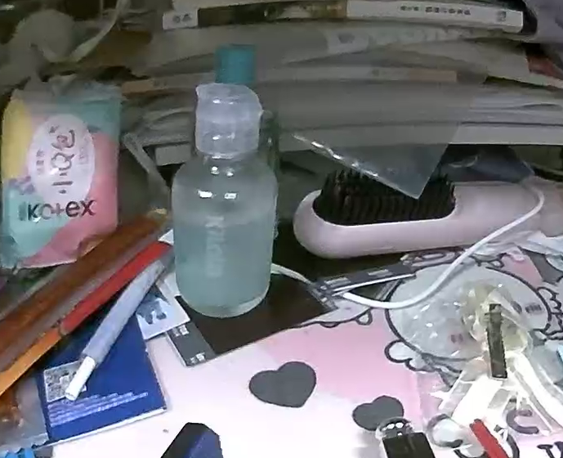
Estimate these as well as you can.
Input: I'm checking: the spot at pixel column 546, row 379 further than 80 millimeters from the camera? Return JSON.
Output: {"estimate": true}
Input: Estimate how far from the lens the spot at pixel column 413, row 425 is. (in millimeters) Return JSON.
Output: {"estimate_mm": 189}
Input: Please tell me the depth of the spot at pixel column 66, row 165 as seen from the camera. (in millimeters) Return JSON.
Output: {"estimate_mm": 251}
Input: How long would a straight line from the spot at pixel column 372, row 120 to the spot at pixel column 199, row 152 be? (in millimeters) Return JSON.
Output: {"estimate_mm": 129}
Input: Report the depth value at the spot at pixel column 303, row 137. (in millimeters) Return JSON.
Output: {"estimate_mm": 299}
